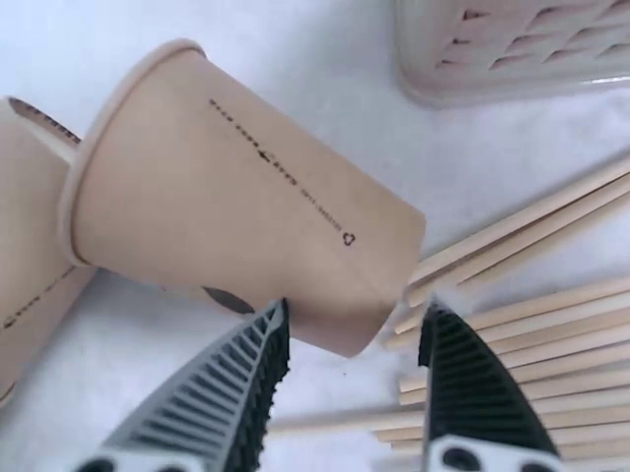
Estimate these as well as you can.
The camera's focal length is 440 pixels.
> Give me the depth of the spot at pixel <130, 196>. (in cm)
about 10.9 cm
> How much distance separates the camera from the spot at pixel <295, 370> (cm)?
about 17.6 cm
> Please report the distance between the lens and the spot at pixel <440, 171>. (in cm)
about 16.7 cm
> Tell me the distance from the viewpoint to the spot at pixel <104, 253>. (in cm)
about 12.1 cm
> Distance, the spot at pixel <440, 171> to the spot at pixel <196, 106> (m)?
about 0.096 m
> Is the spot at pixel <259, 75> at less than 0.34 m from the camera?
yes
